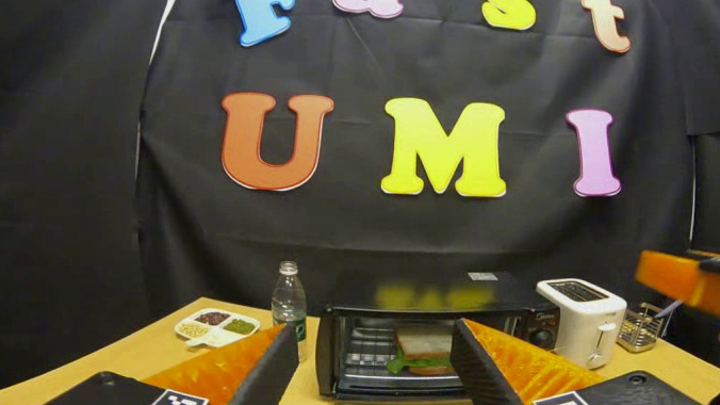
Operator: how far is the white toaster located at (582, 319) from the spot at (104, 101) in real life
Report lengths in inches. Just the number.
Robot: 45.0
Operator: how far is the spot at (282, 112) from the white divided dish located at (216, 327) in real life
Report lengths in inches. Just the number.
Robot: 24.1
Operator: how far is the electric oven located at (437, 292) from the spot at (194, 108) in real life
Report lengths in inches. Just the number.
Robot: 31.8
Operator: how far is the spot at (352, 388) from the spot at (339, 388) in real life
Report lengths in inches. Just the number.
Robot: 0.7
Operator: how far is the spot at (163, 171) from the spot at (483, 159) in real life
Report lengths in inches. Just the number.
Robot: 33.6
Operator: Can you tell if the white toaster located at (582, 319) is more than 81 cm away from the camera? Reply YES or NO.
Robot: NO.
